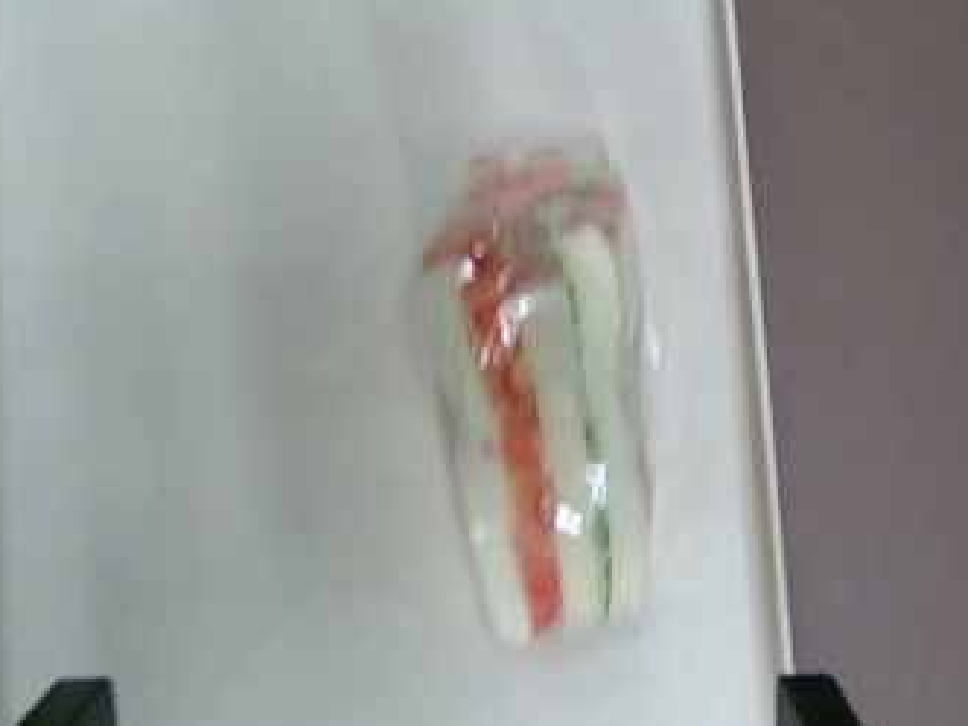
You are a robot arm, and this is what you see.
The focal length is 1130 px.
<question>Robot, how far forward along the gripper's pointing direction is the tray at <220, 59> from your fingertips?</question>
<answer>Approx. 23.8 cm.</answer>
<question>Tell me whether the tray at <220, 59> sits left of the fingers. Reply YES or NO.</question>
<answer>YES</answer>
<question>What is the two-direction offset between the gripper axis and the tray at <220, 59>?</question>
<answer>9.6 cm left, then 10.5 cm up.</answer>
